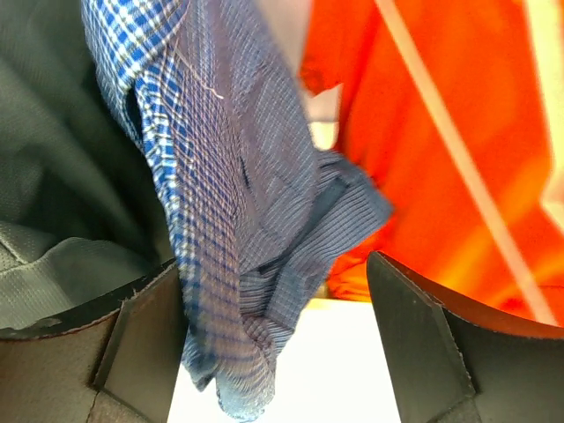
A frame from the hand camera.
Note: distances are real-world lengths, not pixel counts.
<question>How distant is the spot at column 289, row 295 from the spot at column 466, row 18?</question>
<answer>Approximately 33.8 cm.</answer>
<question>Is the spot at column 289, row 295 nearer the camera than the spot at column 40, row 110, or is it the reverse?</question>
<answer>The spot at column 40, row 110.</answer>
<question>How far would I have to move to get from the spot at column 40, row 110 to the spot at column 367, row 40 in a straight line?</question>
<answer>Approximately 26.3 cm.</answer>
<question>i need the depth for the spot at column 466, row 18</question>
<answer>Approximately 20.4 cm.</answer>
<question>When you look at this photo, can you tell me which of the two, the spot at column 65, row 264 or the spot at column 150, row 389, is positioned farther away from the camera that took it?</question>
<answer>The spot at column 65, row 264.</answer>
<question>What's the depth of the spot at column 156, row 317 in this frame?</question>
<answer>Approximately 10.4 cm.</answer>
